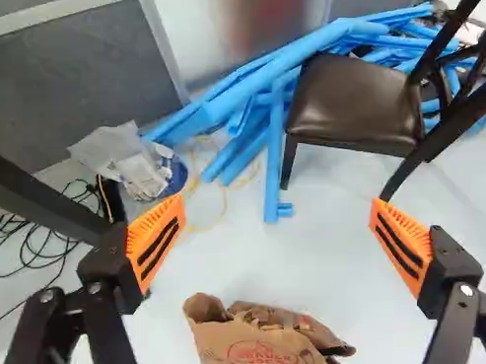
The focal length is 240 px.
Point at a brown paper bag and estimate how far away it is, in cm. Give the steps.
Position in the image: (254, 341)
Edge pixels: (193, 331), (333, 358)
Size in the image = sqrt((333 - 193)^2 + (358 - 331)^2) = 143 px
Physical size: about 31.7 cm
Depth = focal length * physical size / size in the image = 240 * 31.7 / 143 = 53.2 cm
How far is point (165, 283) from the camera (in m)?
0.838
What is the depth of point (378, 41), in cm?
129.0
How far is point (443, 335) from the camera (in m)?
0.086
